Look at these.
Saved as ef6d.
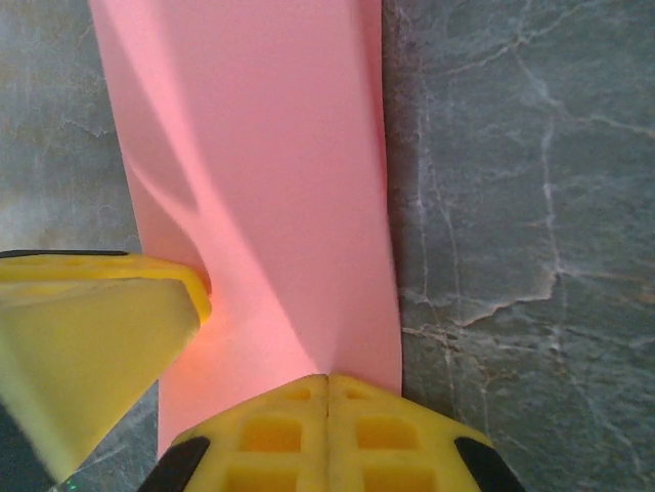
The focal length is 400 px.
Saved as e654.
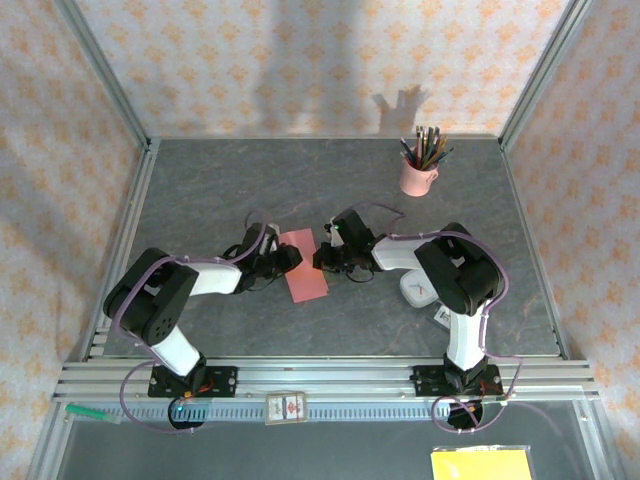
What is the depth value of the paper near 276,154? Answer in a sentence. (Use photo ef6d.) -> The paper near 276,154 sits about 98mm away.
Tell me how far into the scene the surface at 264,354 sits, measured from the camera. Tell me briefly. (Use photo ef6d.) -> About 110mm from the camera.
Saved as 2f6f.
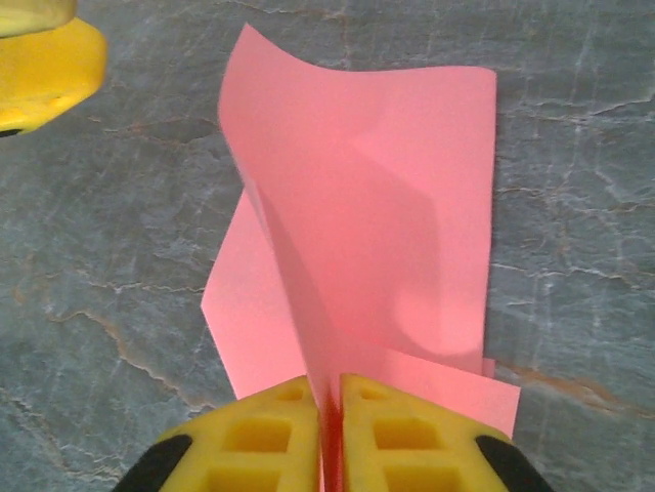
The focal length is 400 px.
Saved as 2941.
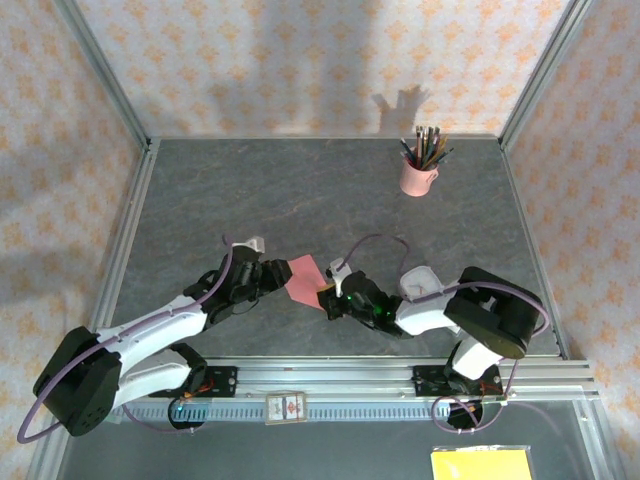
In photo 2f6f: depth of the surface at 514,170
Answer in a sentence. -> I'd estimate 130mm.
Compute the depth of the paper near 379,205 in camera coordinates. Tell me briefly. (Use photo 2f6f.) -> 137mm.
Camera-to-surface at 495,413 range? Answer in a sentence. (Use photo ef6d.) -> It's about 69mm away.
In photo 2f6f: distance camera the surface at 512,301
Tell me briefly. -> Depth: 112mm.
